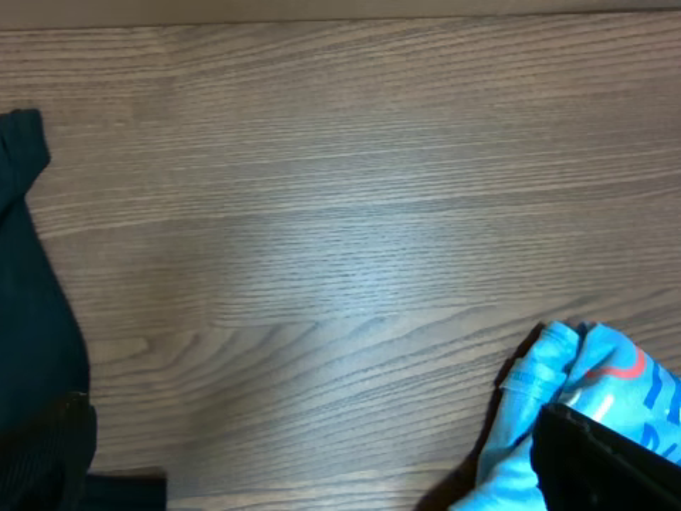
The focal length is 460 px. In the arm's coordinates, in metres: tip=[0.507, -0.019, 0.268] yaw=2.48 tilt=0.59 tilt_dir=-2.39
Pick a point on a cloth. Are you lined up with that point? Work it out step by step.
Cloth: pixel (585, 369)
Spot straight below the gripper: (278, 342)
Error right in the image ~ 0.236 m
Error up in the image ~ -0.019 m
Image right, in the arm's axes = (cos(yaw), sin(yaw)) = (cos(2.48), sin(2.48)) = (-0.789, 0.614)
Image up, in the arm's axes = (-sin(yaw), cos(yaw)) = (-0.614, -0.789)
Move = error right * image right + error up * image up = 0.236 * (-0.789, 0.614) + (-0.019) * (-0.614, -0.789) = (-0.175, 0.160) m
Target = tip + move = (0.507, -0.019) + (-0.175, 0.160) = (0.332, 0.141) m
Length of the move = sqrt((-0.175)**2 + 0.160**2) = 0.237 m
Lined up (within 0.02 m)? 0.237 >= 0.02, so no
